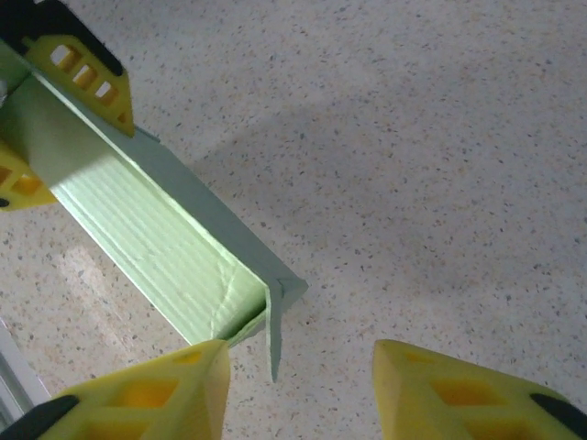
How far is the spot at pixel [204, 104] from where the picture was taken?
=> 0.28 m
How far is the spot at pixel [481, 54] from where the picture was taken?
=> 0.29 m
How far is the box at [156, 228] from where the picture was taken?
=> 0.14 m
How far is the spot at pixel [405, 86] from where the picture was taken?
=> 0.28 m
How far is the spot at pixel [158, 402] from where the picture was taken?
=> 0.07 m
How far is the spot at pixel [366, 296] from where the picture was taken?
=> 0.25 m
